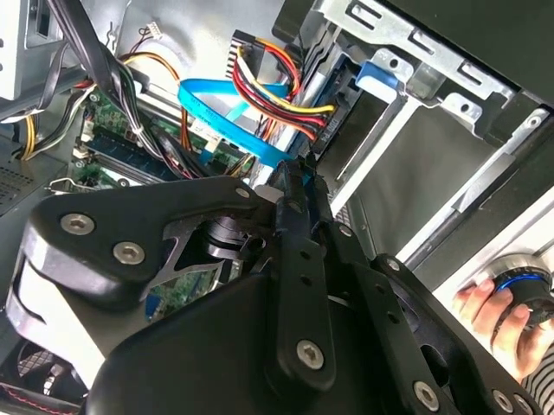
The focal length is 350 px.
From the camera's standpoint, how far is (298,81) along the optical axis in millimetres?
202

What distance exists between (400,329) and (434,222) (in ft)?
0.311

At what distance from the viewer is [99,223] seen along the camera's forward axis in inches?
2.84

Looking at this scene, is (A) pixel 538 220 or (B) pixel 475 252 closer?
(B) pixel 475 252

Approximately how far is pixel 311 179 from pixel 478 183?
0.239 feet

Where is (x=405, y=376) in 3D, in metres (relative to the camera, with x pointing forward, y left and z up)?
(0.067, -0.026, -0.034)

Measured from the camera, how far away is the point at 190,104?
16.8 cm

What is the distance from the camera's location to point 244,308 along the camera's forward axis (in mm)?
75

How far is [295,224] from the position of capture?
110 mm

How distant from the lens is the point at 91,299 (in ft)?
0.215

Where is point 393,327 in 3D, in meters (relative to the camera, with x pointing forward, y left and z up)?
(0.081, -0.028, -0.029)

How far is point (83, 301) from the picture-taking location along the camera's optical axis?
6.5 cm

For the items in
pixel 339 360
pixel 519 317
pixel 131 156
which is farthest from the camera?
pixel 519 317

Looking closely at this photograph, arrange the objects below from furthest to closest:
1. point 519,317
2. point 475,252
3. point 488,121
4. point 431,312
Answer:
point 519,317 > point 475,252 > point 488,121 > point 431,312

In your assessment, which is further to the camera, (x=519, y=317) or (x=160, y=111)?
(x=519, y=317)

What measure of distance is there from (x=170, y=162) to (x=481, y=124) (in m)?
0.207

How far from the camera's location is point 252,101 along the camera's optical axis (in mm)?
156

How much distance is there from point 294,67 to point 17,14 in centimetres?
12.6

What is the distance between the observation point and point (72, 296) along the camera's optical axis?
0.065m

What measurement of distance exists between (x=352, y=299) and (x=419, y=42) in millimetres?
92

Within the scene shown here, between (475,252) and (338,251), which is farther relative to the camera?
(475,252)

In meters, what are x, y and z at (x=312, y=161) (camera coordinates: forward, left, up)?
(0.160, -0.017, 0.021)

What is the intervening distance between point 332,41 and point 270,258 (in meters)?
0.134
